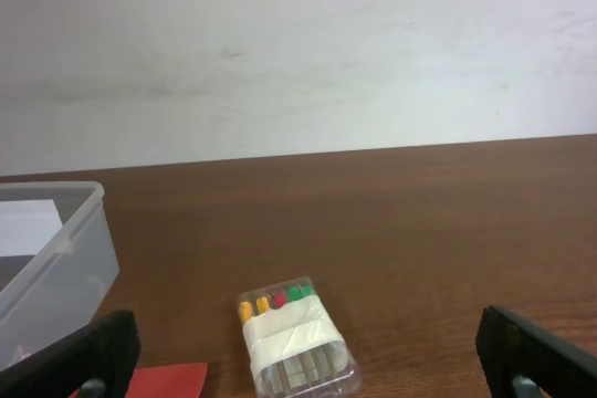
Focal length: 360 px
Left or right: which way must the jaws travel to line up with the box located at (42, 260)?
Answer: The box located at (42, 260)? left.
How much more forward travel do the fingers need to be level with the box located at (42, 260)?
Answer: About 12.8 centimeters.
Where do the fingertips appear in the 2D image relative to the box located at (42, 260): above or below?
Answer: The fingertips appear below the box located at (42, 260) in the 2D image.
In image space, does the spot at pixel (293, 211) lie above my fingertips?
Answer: Yes.
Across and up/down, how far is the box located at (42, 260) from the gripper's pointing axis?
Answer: You'd move 18.2 centimeters to the left and 7.1 centimeters down.
